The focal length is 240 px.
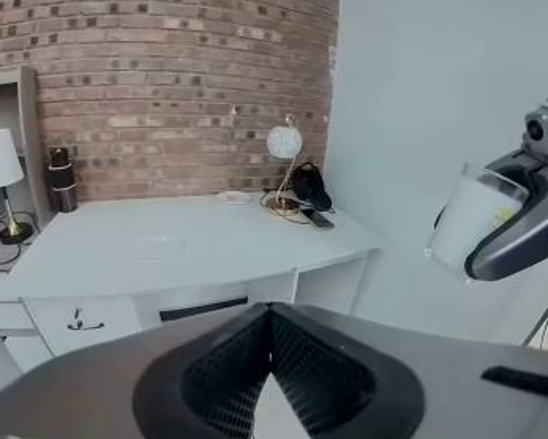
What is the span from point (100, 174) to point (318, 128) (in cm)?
106.8

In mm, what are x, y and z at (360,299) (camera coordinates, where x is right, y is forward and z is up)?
(425, 1126, -398)

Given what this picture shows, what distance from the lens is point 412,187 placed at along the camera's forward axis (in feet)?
2.661

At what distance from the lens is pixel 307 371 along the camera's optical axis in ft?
0.260

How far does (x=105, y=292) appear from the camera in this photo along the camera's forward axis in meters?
0.481

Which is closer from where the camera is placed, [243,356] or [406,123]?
[243,356]

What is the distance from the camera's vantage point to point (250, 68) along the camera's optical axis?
3.014 feet

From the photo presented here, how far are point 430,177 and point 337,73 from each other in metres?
0.722

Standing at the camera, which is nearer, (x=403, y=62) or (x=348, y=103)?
(x=403, y=62)

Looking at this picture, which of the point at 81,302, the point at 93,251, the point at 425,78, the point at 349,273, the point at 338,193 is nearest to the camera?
the point at 81,302

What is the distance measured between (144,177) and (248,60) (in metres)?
0.691

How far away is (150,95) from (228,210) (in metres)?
0.574

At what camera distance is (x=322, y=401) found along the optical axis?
7.1cm

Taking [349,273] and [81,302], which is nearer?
[81,302]

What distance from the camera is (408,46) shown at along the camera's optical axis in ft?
2.259

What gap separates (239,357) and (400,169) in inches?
37.39

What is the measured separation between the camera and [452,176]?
666 millimetres

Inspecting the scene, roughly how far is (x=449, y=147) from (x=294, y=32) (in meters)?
0.841

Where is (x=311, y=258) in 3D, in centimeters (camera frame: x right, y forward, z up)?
(11.5, 72.1, -11.9)

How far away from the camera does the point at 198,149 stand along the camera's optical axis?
99.0cm

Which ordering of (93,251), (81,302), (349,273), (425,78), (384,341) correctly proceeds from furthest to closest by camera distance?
(349,273) → (425,78) → (93,251) → (81,302) → (384,341)

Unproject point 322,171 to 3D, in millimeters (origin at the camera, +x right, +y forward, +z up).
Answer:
(277, 1303, 269)

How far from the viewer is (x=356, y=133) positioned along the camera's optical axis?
103.3cm
